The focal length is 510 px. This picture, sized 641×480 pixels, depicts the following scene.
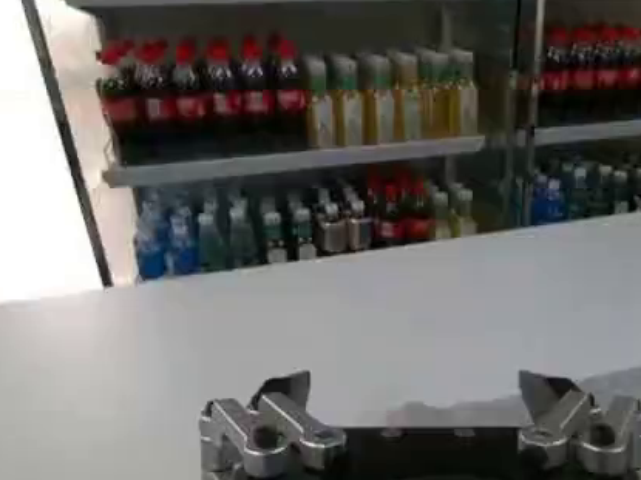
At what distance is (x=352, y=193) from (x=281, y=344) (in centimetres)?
102.5

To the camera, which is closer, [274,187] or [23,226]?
[274,187]

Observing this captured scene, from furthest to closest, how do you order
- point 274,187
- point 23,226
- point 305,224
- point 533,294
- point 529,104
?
point 23,226 > point 274,187 > point 305,224 > point 529,104 > point 533,294

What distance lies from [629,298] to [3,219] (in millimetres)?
1933

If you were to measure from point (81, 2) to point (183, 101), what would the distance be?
25.4 cm

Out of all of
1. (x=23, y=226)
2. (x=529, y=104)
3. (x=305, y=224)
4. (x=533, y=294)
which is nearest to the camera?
(x=533, y=294)

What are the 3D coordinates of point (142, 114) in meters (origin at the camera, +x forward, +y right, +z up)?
(1.156, -0.374, 0.267)

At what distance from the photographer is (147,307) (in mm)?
427

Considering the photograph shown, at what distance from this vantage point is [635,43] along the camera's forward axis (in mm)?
1256

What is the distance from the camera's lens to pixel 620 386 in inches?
11.09

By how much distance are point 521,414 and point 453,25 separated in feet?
4.778

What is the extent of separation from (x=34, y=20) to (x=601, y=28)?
4.460 ft

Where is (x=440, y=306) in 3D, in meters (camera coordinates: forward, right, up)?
(0.387, 0.094, -0.052)

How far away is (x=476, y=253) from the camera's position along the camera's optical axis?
18.27 inches

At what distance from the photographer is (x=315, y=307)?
15.81 inches

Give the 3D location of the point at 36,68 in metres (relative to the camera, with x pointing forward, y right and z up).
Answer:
(1.669, -0.846, 0.514)

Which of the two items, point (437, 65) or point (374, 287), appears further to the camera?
point (437, 65)

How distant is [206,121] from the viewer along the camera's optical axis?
1174 millimetres

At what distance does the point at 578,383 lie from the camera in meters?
0.289

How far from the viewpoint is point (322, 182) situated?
1471 mm

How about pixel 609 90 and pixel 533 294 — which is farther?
pixel 609 90

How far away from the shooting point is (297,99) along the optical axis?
118.4cm

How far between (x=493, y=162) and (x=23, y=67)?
141.7 cm
